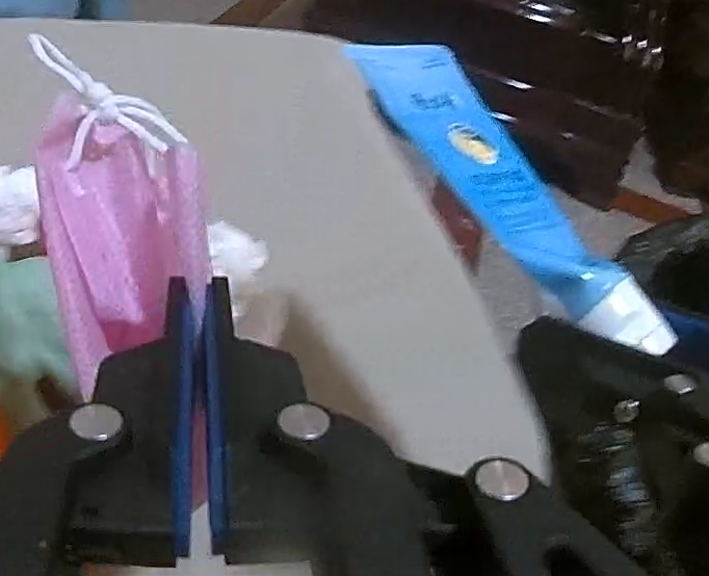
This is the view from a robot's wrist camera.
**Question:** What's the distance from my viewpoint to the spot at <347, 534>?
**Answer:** about 6.9 centimetres

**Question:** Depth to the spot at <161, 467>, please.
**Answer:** about 7.9 centimetres

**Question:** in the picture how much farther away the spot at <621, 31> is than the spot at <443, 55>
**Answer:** about 98.7 centimetres

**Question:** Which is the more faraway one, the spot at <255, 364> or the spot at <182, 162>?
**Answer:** the spot at <182, 162>

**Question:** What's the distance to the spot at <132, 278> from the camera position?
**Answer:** about 13.4 centimetres

